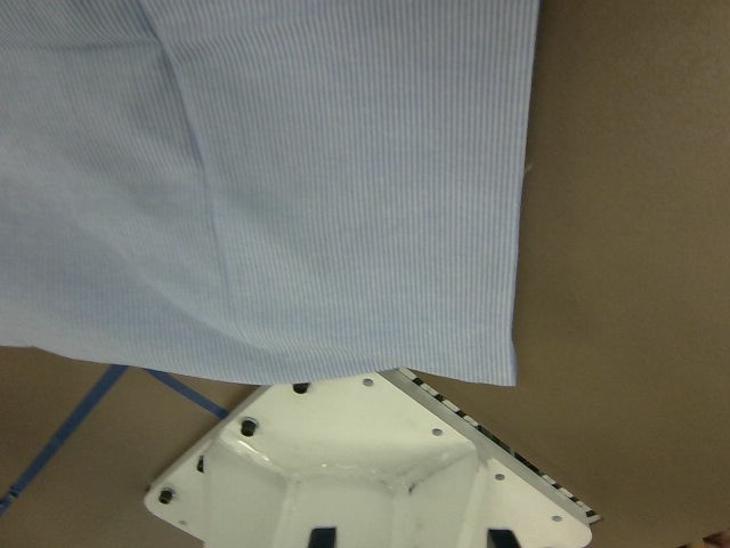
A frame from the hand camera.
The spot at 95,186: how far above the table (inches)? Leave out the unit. 0.0
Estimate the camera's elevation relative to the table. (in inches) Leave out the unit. 9.0
